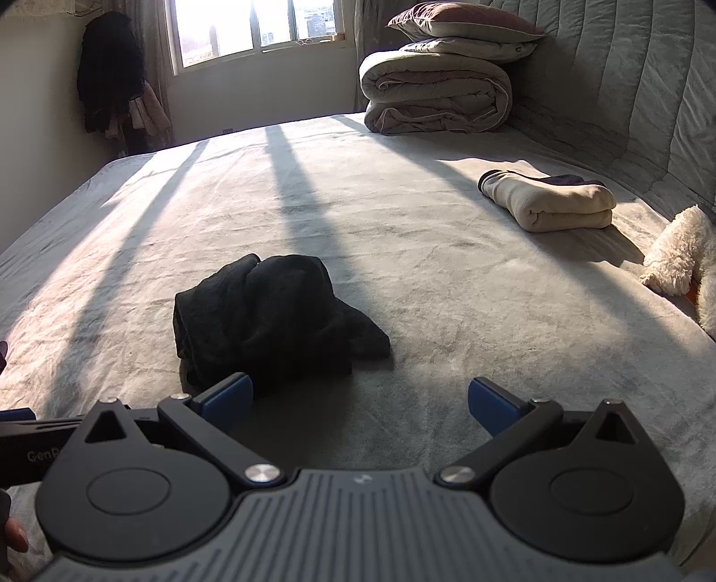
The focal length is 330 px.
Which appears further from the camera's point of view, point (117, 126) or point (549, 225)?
point (117, 126)

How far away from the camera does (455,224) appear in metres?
0.465

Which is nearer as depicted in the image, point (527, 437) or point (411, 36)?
point (527, 437)

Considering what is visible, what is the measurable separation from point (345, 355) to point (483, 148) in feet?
2.502

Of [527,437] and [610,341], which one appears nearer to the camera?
[527,437]

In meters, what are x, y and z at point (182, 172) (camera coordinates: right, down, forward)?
(-0.571, -0.402, 0.910)

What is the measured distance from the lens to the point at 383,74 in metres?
0.879

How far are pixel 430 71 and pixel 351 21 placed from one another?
1669 millimetres

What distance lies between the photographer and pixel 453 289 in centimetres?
35.0

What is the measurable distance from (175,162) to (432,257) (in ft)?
3.799

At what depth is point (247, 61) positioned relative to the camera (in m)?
1.966

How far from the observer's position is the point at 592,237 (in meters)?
0.416

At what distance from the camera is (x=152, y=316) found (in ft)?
1.157

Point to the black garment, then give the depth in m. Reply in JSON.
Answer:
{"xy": [273, 318], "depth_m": 0.231}

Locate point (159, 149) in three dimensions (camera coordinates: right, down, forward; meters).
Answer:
(-1.631, -1.201, 2.155)

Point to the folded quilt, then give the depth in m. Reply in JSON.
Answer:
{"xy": [436, 93], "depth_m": 0.913}

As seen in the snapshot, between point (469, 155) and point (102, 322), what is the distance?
821 millimetres

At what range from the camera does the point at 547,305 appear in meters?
0.314

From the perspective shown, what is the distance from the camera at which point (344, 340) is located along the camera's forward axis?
272 mm
